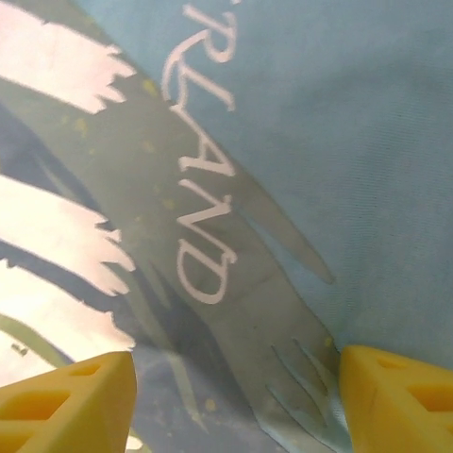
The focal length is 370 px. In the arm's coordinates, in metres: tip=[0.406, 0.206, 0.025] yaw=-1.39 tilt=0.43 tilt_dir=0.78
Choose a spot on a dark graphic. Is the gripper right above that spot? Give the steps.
Dark graphic: pixel (192, 255)
Where the gripper would land: (243, 352)
Offset right in the picture ≈ -0.013 m
Offset up in the picture ≈ 0.027 m
Picture right, in the arm's axes = (cos(yaw), sin(yaw)) = (cos(-1.39), sin(-1.39)) = (0.180, -0.984)
Picture up, in the arm's axes = (-sin(yaw), cos(yaw)) = (0.984, 0.180)
Move = offset right · picture right + offset up · picture up = -0.013 · (0.180, -0.984) + 0.027 · (0.984, 0.180) = (0.024, 0.018) m
Target = tip + move = (0.406, 0.206) + (0.024, 0.018) = (0.430, 0.224) m
Length of the move = √(0.024² + 0.018²) = 0.030 m
Lined up (within 0.02 m)? 0.030 ≥ 0.02, so no
